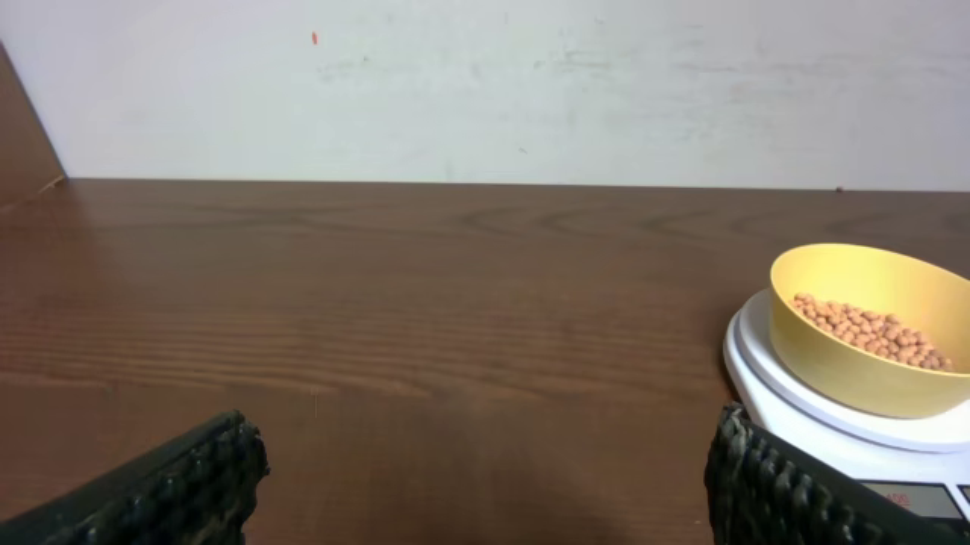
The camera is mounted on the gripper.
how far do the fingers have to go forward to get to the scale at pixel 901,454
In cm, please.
Roughly 11.8 centimetres ahead of the tips.
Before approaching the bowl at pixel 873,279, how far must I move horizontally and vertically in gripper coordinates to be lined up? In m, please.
In the gripper frame, pointing the fingers straight at the bowl at pixel 873,279 calls for a shift of 0.248 metres to the right and 0.070 metres down.
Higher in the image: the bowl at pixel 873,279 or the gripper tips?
The bowl at pixel 873,279 is higher in the image.
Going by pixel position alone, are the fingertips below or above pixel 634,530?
In the picture, the fingertips are above pixel 634,530.
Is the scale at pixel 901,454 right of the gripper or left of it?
For the scale at pixel 901,454, it's right.
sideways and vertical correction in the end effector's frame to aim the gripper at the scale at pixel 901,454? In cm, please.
It's 21.7 centimetres to the right and 12.6 centimetres down.
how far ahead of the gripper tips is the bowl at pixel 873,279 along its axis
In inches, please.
The bowl at pixel 873,279 is 8.3 inches ahead.
